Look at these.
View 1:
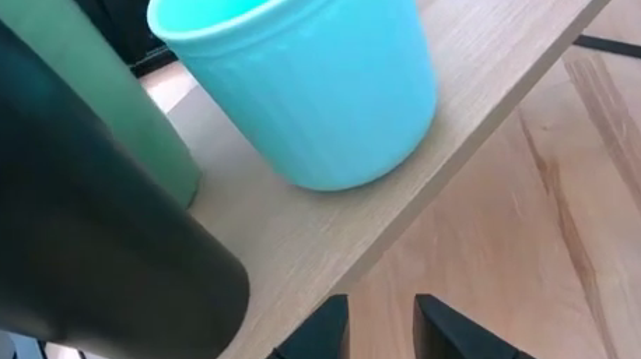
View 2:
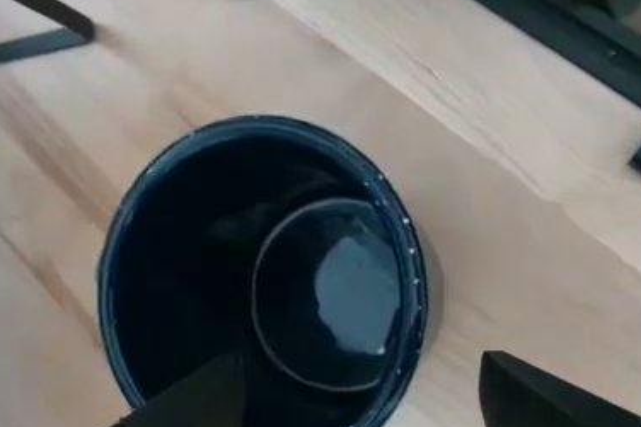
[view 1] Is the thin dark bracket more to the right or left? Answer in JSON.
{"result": "right"}
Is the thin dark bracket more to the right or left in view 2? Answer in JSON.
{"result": "left"}
